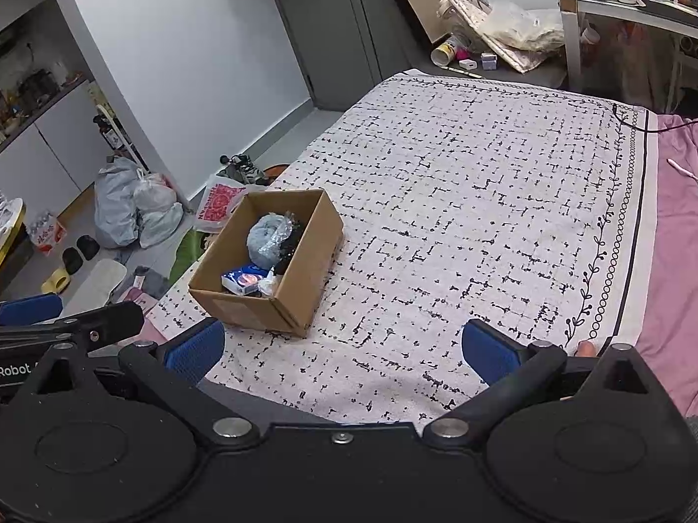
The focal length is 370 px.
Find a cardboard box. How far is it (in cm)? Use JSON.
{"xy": [288, 310], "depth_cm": 44.4}
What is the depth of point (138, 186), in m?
1.45
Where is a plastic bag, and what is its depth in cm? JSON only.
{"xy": [114, 187], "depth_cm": 148.5}
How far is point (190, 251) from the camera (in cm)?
143.1
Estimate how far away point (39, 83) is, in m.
1.82
